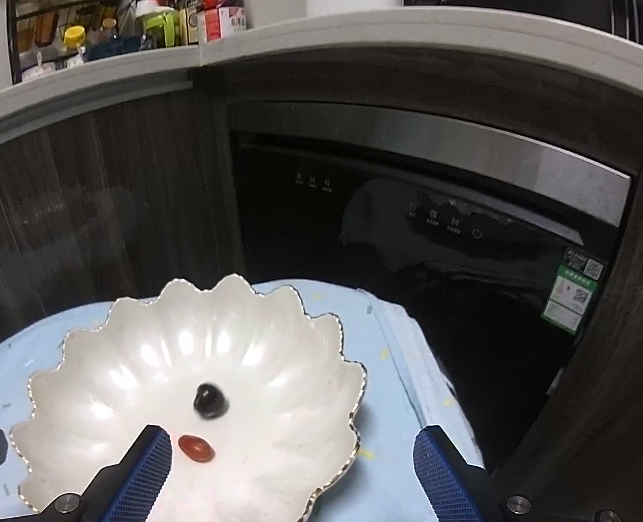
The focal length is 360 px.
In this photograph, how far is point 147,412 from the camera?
0.28 m

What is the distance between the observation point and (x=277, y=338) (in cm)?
32.7

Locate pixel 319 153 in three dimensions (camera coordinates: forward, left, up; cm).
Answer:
(49.1, 0.1, 15.0)

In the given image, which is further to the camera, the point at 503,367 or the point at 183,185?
the point at 183,185

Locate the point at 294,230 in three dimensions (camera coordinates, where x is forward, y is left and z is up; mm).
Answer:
(591, 44, 51)

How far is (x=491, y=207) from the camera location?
0.35 meters

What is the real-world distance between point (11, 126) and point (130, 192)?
24.5cm

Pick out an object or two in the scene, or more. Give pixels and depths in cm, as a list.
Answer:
- small red oval fruit [195,447]: 23.8 cm
- white scalloped bowl [100,381]: 28.9 cm
- dark round fruit [210,400]: 27.8 cm

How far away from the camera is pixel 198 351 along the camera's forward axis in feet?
1.11

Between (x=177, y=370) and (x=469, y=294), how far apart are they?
0.34 m

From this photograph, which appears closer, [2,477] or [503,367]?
[2,477]

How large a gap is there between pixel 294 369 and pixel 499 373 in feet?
0.89

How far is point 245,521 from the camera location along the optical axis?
0.626 feet

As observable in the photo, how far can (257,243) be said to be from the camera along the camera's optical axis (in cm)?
67.7

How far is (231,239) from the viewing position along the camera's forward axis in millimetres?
732

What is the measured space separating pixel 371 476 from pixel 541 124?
13.26 inches

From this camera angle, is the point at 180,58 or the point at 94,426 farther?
the point at 180,58

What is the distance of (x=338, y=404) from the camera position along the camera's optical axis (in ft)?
0.82
